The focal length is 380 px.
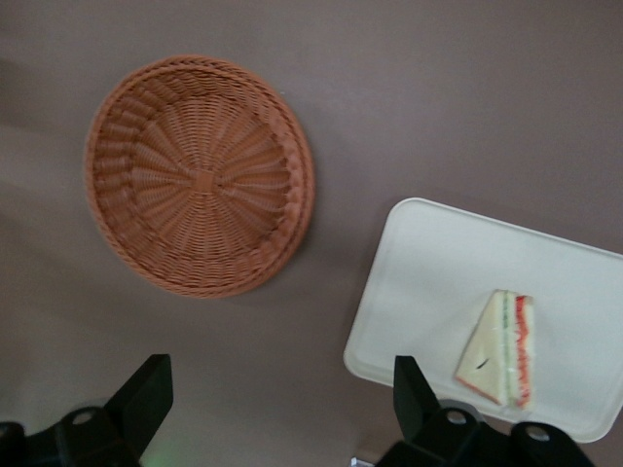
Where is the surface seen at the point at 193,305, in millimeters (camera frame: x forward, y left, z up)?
(553, 178, -99)

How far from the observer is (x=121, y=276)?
0.557 metres

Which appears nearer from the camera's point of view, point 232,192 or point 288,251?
point 288,251

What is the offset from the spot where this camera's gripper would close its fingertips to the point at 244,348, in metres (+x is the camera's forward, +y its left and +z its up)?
(0.395, 0.091, -0.111)

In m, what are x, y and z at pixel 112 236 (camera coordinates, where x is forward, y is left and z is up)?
(0.488, 0.262, 0.002)

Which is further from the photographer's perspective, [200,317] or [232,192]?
[200,317]

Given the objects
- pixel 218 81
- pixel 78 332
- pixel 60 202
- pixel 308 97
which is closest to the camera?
pixel 218 81

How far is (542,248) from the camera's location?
48.4 centimetres

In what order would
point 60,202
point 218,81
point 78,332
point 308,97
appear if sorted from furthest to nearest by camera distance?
point 78,332 > point 60,202 > point 308,97 > point 218,81

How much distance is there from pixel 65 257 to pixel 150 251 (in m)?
0.157

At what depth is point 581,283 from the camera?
0.488m

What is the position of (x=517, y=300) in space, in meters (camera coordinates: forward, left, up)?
(0.498, -0.270, -0.082)

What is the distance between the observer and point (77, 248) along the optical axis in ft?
1.820

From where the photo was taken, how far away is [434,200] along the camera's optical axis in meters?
0.486

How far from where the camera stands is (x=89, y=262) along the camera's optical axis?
55.8 cm

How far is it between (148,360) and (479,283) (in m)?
0.459

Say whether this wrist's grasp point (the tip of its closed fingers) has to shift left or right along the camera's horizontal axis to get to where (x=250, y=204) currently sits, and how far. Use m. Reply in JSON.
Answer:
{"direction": "left", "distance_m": 0.072}

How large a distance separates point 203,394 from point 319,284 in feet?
0.848

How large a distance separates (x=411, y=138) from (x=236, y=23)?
262 mm

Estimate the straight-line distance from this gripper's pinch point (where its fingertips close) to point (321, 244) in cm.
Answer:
35.3

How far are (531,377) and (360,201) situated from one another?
1.012 ft

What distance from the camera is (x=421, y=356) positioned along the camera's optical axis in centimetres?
53.2

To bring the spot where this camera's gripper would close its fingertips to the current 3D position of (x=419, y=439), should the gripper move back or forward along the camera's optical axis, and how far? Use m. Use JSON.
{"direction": "back", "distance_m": 0.071}

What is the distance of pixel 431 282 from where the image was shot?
508 mm

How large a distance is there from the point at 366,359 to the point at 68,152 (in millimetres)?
513

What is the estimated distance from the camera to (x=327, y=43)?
462 mm
